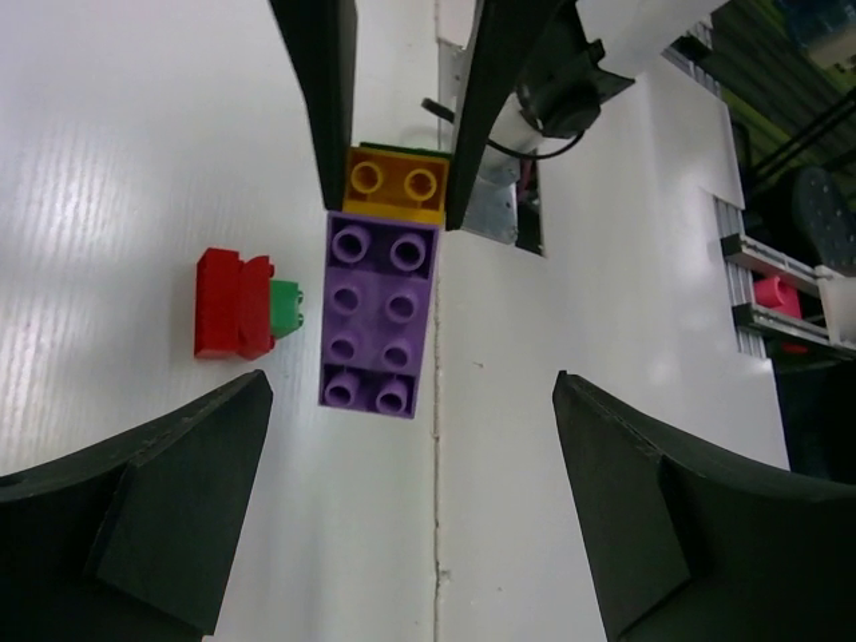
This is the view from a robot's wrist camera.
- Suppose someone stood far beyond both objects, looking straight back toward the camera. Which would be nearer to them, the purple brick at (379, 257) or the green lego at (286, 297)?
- the green lego
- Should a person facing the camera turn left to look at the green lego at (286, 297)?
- no
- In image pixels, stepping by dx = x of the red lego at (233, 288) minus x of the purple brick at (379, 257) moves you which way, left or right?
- left
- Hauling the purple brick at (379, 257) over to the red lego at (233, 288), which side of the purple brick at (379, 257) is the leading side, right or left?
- left
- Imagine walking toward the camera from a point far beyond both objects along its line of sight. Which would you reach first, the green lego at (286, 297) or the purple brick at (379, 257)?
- the green lego
